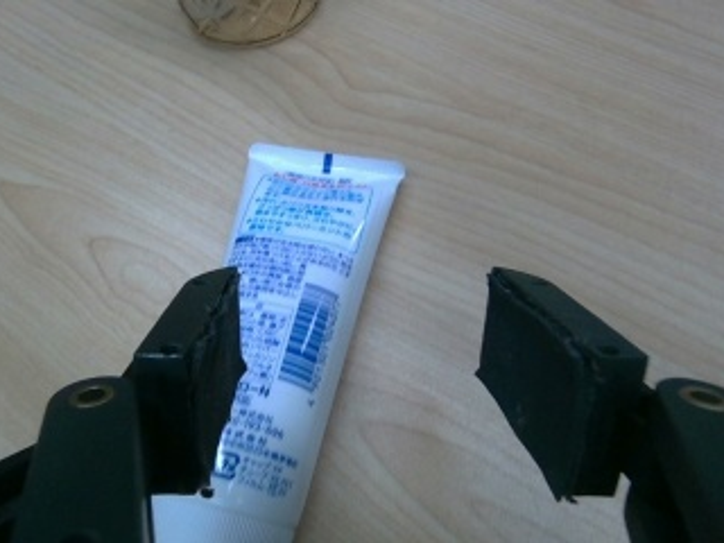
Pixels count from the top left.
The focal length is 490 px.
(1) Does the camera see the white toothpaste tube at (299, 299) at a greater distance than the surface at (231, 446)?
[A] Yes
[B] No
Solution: [A]
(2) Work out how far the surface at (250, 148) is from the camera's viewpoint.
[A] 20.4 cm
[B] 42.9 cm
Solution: [A]
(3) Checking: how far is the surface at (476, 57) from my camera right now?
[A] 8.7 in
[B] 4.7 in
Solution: [A]
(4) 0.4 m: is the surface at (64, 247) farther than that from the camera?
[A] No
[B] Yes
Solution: [A]
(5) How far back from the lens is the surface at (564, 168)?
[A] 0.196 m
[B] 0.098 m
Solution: [A]
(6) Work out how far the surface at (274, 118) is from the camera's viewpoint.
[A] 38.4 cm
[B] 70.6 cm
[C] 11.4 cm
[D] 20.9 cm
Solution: [D]
